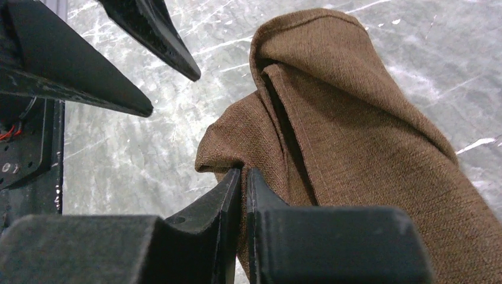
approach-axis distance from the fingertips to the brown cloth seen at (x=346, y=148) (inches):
0.5
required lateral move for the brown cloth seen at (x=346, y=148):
right
